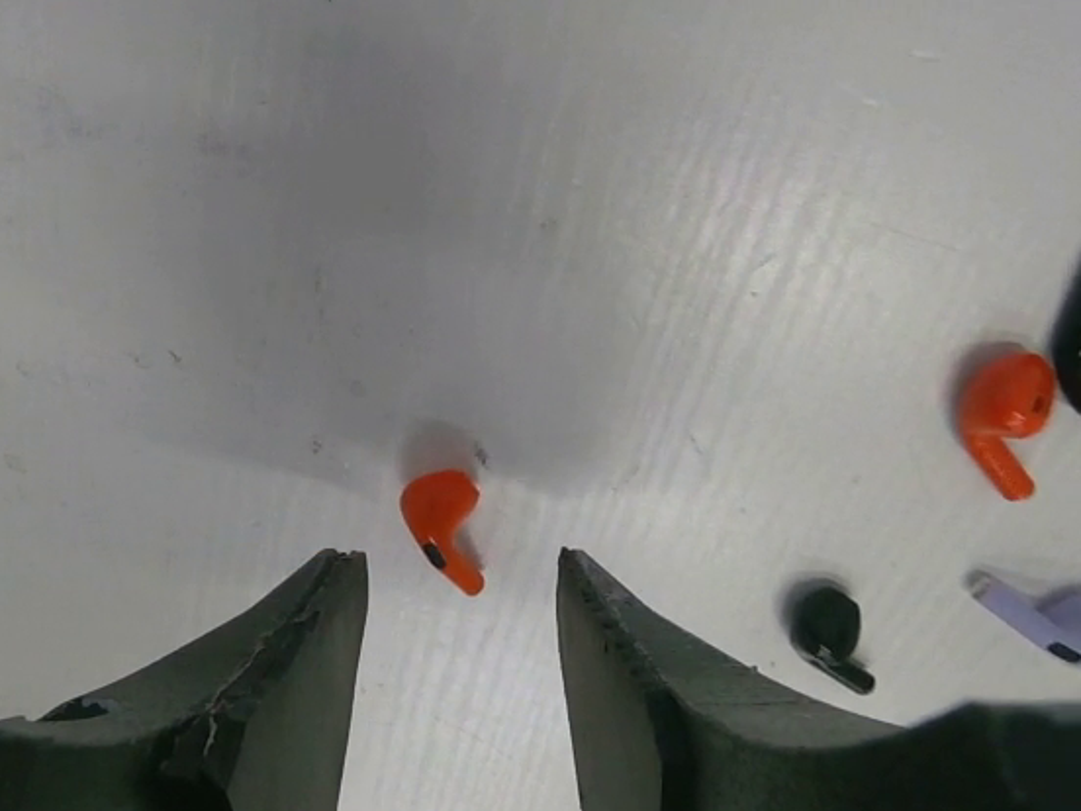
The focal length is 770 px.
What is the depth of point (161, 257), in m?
0.14
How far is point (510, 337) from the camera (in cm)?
14.9
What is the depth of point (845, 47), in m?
0.12
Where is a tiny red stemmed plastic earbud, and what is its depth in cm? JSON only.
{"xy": [439, 502], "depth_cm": 16.2}
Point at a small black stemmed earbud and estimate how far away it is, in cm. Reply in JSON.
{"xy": [827, 612], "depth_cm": 16.8}
